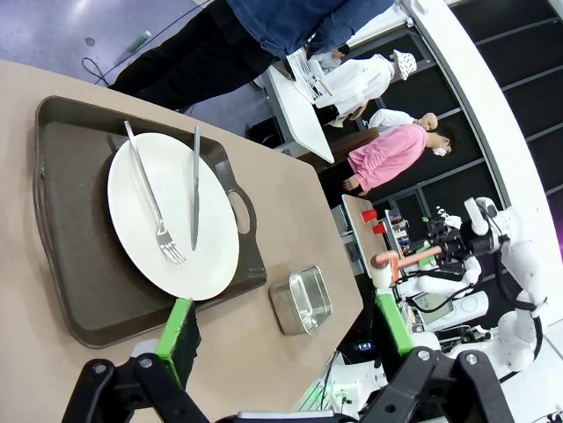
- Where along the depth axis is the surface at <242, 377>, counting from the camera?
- approx. 449 millimetres
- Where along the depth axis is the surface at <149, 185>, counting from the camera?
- approx. 399 millimetres
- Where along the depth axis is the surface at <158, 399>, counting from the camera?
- approx. 80 millimetres
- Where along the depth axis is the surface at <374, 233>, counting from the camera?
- approx. 2545 millimetres
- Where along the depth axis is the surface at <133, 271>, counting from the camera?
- approx. 351 millimetres
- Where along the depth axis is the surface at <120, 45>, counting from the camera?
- approx. 1647 millimetres
